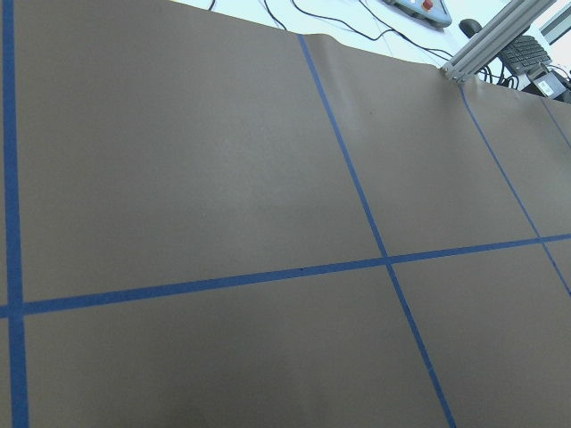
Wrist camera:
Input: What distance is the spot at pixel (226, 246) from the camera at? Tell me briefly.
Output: Measured from the camera, the spot at pixel (226, 246) is 428mm away.
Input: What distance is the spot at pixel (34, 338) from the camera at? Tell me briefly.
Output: Measured from the camera, the spot at pixel (34, 338) is 311mm away.
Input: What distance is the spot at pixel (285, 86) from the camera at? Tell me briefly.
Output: Measured from the camera, the spot at pixel (285, 86) is 598mm away.
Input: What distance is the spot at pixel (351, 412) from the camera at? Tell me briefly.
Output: Measured from the camera, the spot at pixel (351, 412) is 408mm away.
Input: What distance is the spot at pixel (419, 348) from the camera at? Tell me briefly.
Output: Measured from the camera, the spot at pixel (419, 348) is 490mm away.
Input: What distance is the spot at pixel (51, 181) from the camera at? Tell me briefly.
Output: Measured from the camera, the spot at pixel (51, 181) is 372mm away.
